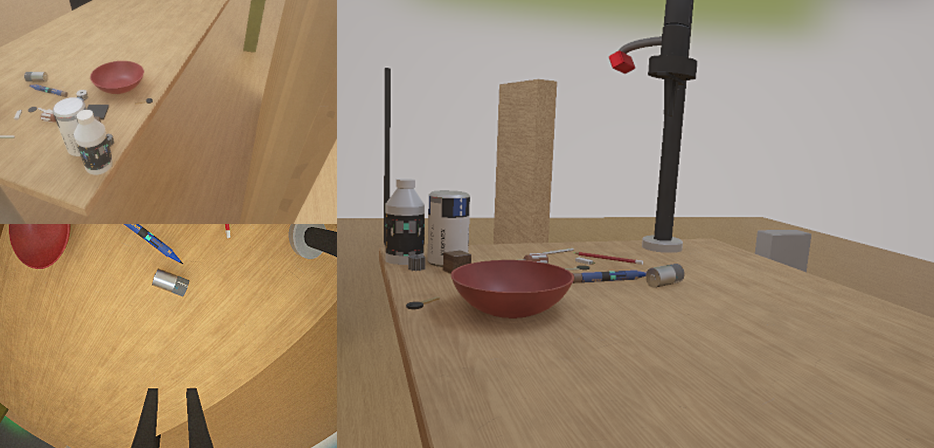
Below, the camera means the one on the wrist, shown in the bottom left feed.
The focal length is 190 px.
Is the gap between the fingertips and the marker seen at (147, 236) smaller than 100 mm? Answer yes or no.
No
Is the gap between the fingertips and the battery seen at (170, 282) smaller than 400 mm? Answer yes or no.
Yes
